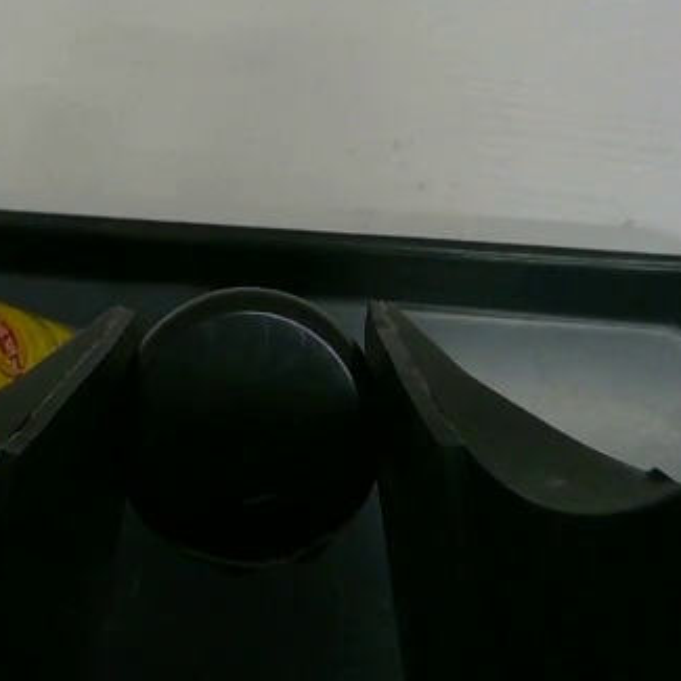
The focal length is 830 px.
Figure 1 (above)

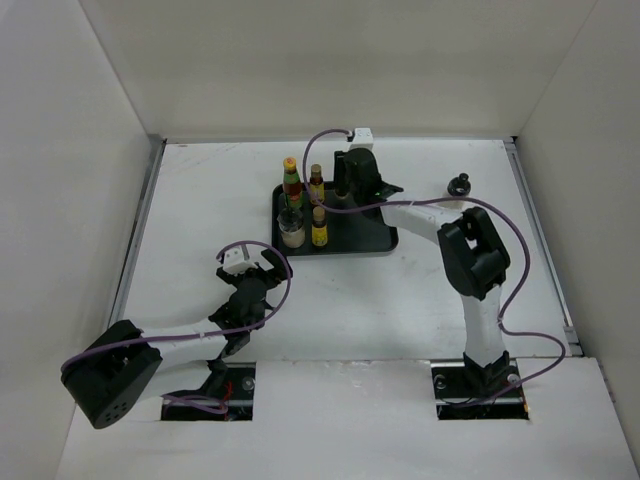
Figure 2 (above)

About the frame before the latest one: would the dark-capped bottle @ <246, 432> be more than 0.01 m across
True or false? true
